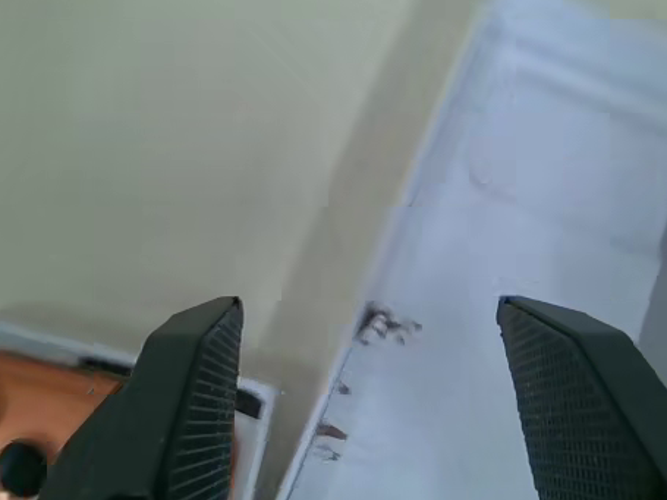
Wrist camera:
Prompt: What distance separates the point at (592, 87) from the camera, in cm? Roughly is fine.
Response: 20

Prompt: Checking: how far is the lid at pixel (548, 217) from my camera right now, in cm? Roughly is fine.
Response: 19

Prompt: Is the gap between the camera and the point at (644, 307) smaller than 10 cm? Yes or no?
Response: no

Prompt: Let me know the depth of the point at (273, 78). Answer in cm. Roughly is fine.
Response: 20

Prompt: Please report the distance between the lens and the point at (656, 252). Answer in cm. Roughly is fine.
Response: 19

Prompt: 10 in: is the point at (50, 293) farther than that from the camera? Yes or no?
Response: no

